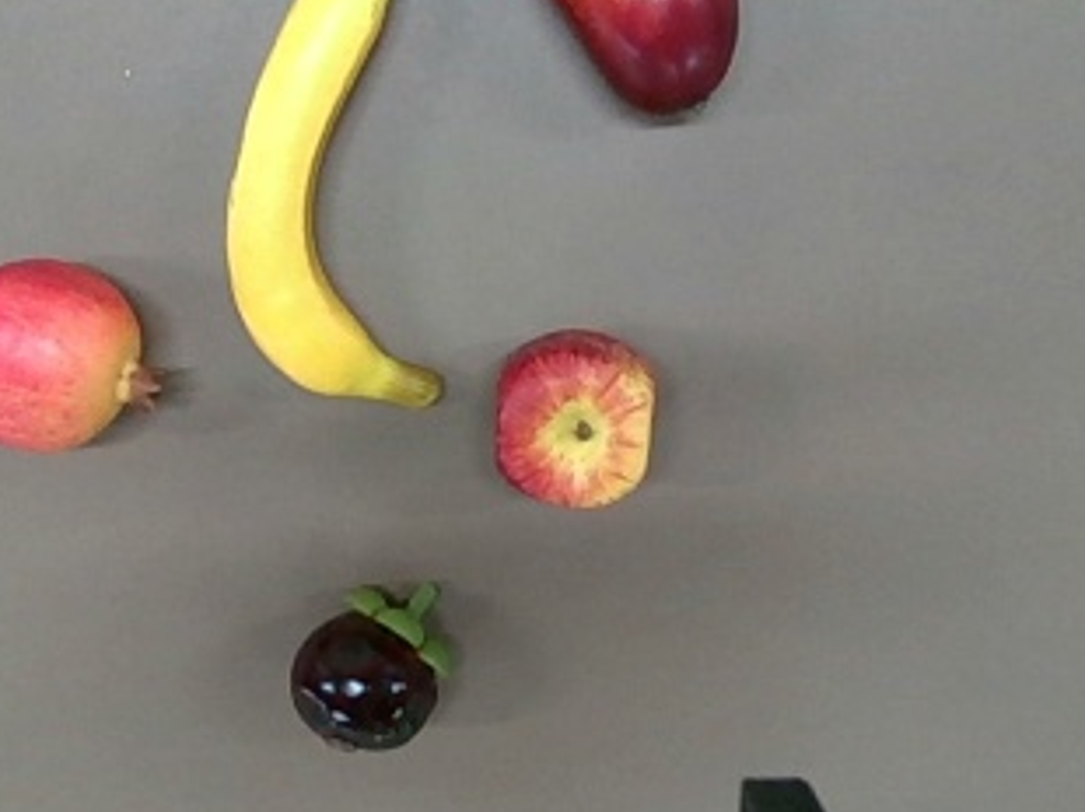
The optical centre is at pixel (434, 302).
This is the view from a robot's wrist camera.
> Along the camera axes (x right, y down, z forward), how far is the banana from the camera in each direction? Give signed values in inches.
(-2.2, 0.2, 21.2)
> With axes x right, y down, z forward, give the vector in inches that goes from the camera to the small red apple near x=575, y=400.
(2.1, 1.5, 20.1)
